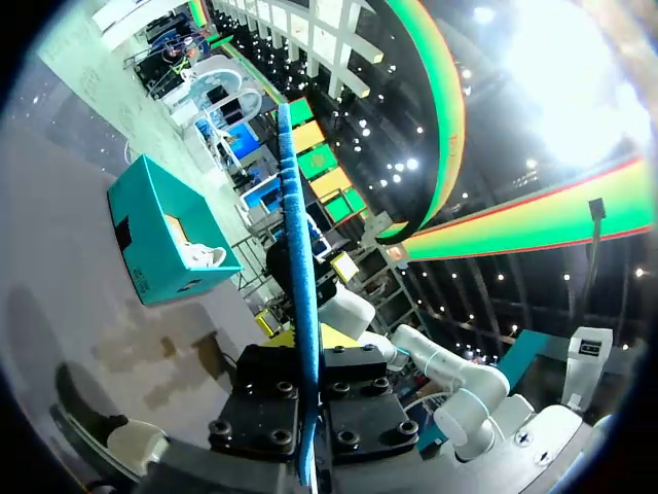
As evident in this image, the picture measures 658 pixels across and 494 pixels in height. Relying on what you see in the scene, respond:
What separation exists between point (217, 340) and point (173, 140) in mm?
4948

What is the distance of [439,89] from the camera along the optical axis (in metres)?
2.703

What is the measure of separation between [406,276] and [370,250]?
18.063ft

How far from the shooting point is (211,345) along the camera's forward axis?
461 mm

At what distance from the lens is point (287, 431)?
1.81 inches

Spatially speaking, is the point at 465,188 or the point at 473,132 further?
the point at 465,188

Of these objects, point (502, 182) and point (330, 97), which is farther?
point (330, 97)

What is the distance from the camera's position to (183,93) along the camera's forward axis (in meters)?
3.686

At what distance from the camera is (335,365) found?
0.065m

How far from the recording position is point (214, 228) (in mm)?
675

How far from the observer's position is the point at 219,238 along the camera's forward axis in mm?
675

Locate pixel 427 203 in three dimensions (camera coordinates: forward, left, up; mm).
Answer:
(5168, -2763, 1129)

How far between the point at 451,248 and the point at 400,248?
7.617 ft

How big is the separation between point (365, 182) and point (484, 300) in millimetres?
5447

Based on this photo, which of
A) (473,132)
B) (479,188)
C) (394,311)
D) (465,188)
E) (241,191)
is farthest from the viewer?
(241,191)

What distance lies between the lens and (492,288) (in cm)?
436.6

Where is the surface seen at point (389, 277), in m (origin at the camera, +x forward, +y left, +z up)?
(2.399, -0.771, -0.356)

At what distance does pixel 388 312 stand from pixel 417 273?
5472 millimetres

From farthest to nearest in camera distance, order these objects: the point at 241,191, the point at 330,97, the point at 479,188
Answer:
the point at 241,191
the point at 330,97
the point at 479,188

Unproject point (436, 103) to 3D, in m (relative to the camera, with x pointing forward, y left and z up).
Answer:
(3.054, -2.179, 2.716)

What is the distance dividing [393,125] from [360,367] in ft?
19.521

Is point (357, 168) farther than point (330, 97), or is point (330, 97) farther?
point (357, 168)

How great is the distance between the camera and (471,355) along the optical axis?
5741mm
